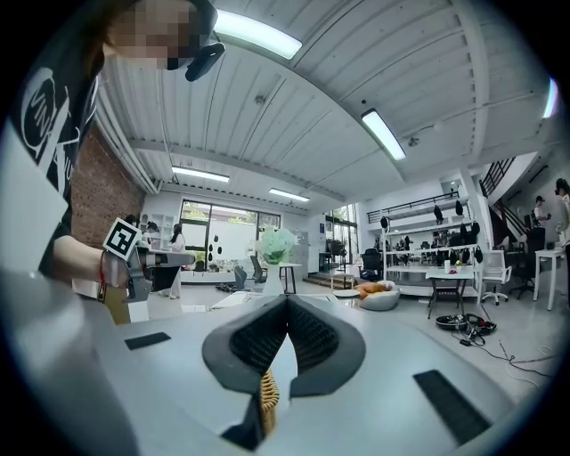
Input: Which lies at the greater depth: the surface at (346, 152) or the surface at (232, 216)?
Output: The surface at (232, 216)
Input: In the actual world, the surface at (232, 216) is how far from the surface at (346, 219)?
Output: 4.84 m
Input: Please tell me whether the surface at (229, 131) or the surface at (346, 219) is farther from the camera.
Output: The surface at (346, 219)
